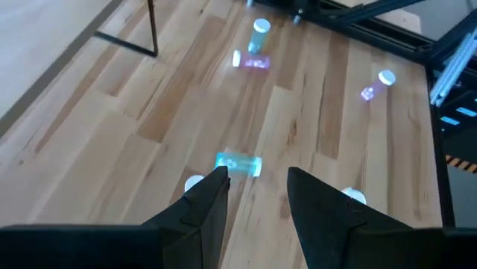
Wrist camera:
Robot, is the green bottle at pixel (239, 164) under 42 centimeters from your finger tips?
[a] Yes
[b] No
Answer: [a] Yes
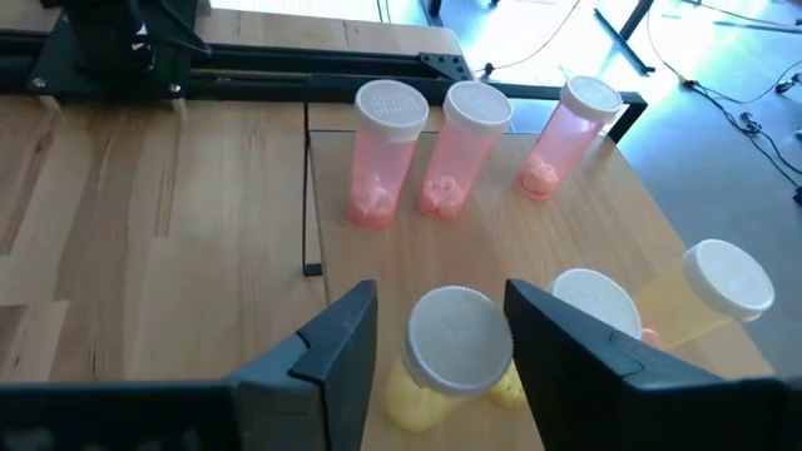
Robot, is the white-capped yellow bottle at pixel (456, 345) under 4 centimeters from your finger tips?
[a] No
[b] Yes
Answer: [b] Yes
